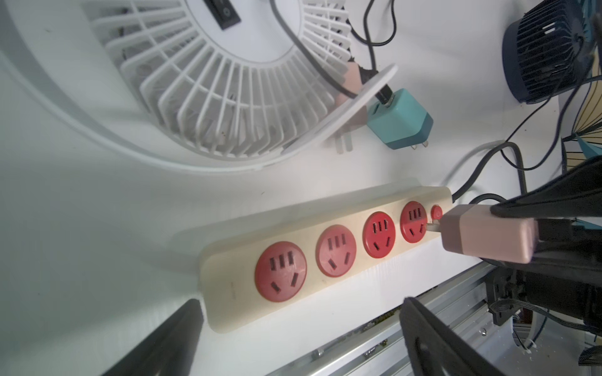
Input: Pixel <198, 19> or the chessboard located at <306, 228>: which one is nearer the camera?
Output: Not in frame.
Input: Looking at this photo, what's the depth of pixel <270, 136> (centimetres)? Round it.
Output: About 10 centimetres.
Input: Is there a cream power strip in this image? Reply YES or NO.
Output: YES.
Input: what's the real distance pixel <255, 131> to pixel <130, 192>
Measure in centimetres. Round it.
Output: About 9 centimetres.
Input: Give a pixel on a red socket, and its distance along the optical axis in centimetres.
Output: <413, 221>, 20 centimetres
